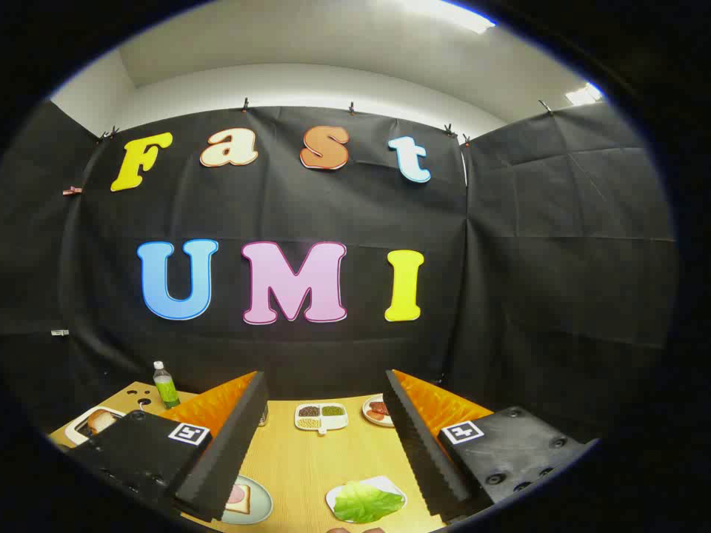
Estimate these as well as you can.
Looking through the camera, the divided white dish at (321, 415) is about 23.5 inches away.
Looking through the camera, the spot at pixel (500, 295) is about 33.4 inches away.
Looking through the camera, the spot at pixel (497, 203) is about 35.2 inches away.
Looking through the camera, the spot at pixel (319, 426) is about 21.1 inches away.
